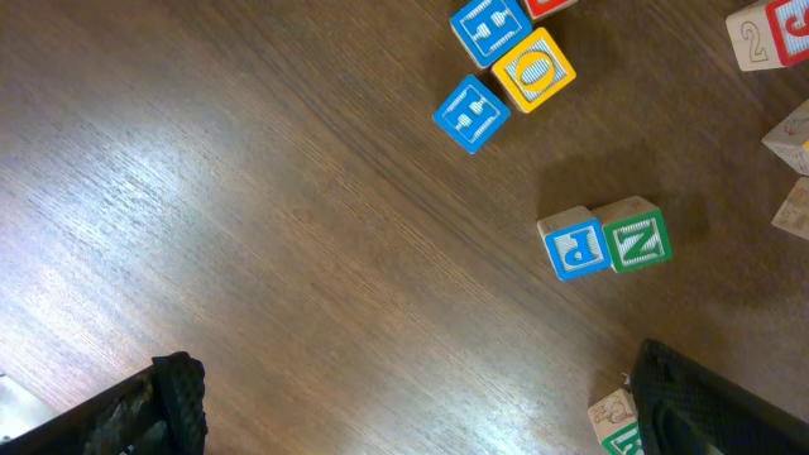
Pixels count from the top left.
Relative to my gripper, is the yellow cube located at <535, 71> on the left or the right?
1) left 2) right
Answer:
2
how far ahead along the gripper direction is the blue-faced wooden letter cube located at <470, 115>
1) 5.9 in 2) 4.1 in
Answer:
1
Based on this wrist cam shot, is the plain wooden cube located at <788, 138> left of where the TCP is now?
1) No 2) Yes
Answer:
1
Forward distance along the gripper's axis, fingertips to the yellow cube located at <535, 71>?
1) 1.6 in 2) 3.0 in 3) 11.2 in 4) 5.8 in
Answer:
4
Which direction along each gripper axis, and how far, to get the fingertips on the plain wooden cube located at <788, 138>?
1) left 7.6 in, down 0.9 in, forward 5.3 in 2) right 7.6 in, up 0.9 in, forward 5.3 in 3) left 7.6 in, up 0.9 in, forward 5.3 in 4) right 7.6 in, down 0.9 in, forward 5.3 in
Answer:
2
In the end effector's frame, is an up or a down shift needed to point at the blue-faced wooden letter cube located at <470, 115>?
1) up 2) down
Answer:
1
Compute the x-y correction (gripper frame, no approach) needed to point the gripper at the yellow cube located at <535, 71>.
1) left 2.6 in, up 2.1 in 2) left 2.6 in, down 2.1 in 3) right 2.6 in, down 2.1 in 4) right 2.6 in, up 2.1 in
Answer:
4
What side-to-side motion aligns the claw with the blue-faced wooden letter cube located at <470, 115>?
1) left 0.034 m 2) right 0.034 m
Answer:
2
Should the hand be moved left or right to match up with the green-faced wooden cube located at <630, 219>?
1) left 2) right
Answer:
2
